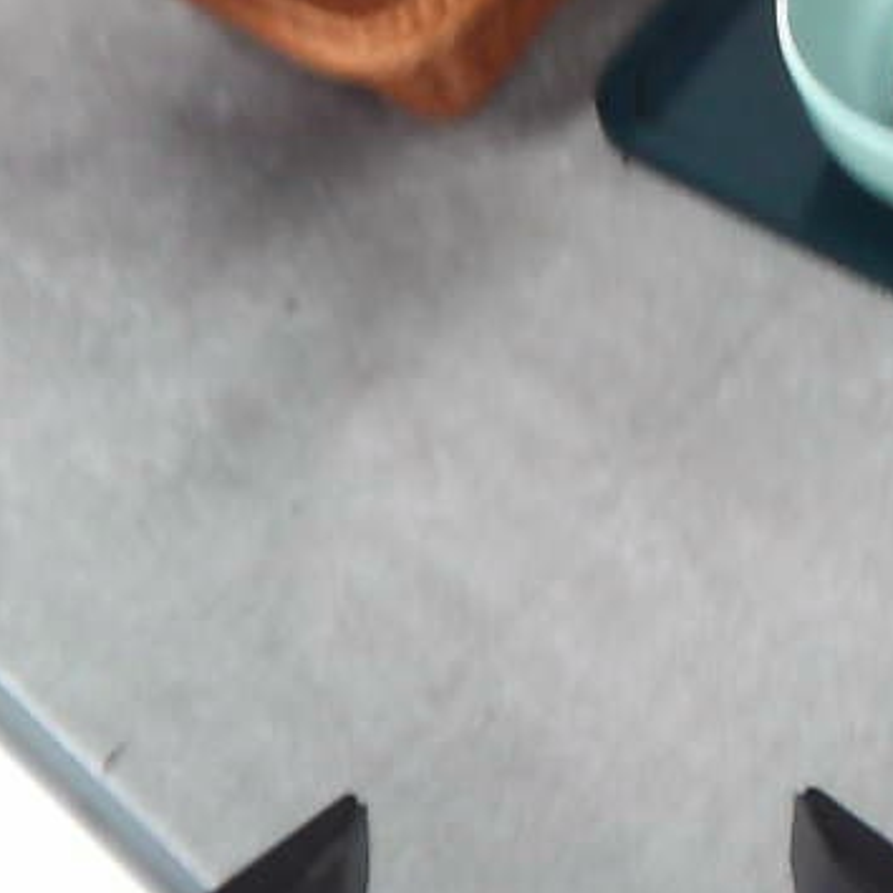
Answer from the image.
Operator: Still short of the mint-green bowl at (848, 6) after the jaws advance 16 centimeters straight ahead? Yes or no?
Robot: yes
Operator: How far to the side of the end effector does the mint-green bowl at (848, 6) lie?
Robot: right by 8 centimeters
